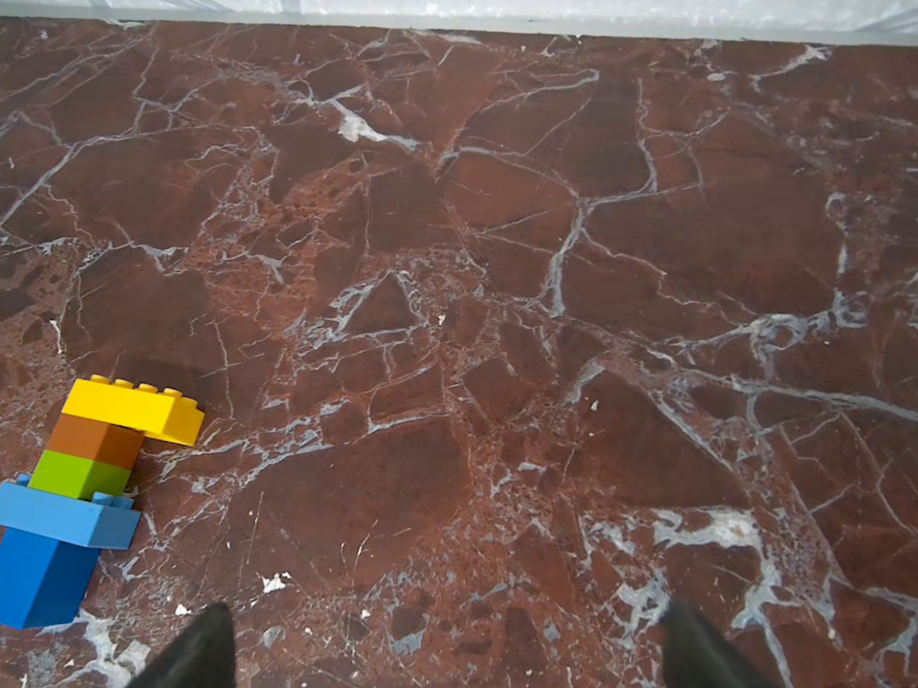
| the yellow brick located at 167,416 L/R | left |
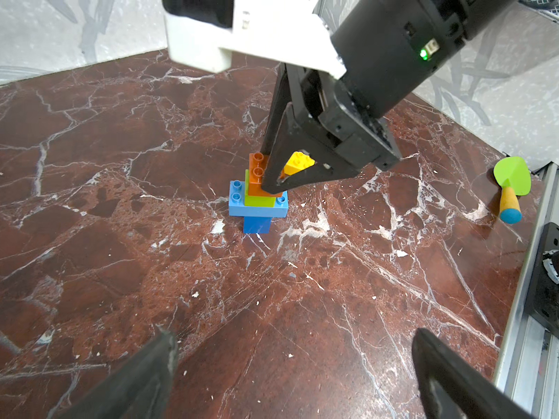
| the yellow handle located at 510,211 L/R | right |
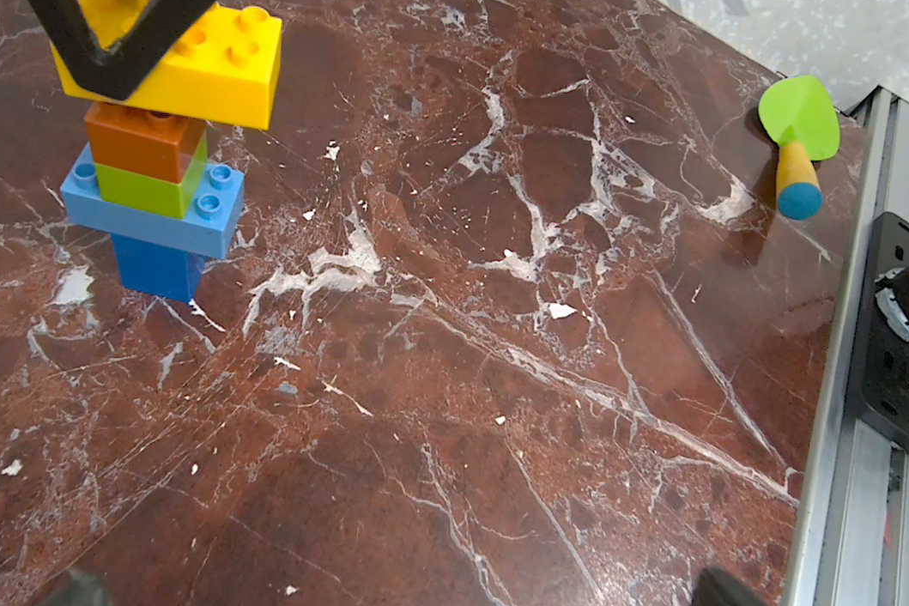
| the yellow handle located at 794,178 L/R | right |
